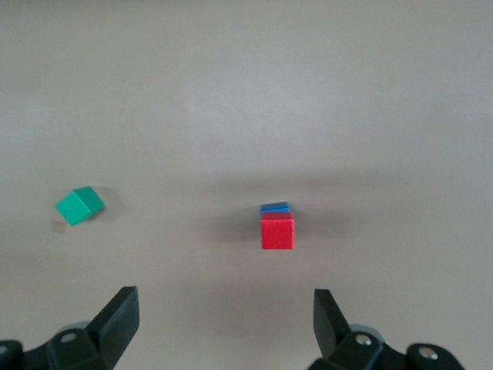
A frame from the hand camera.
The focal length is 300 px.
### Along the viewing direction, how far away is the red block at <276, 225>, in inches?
Somewhere near 18.0 in.

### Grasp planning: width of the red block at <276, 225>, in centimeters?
Just about 4.9 cm.

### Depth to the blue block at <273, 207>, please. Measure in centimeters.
The depth is 51.7 cm.

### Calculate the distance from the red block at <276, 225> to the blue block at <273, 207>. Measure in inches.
My estimate is 2.5 in.

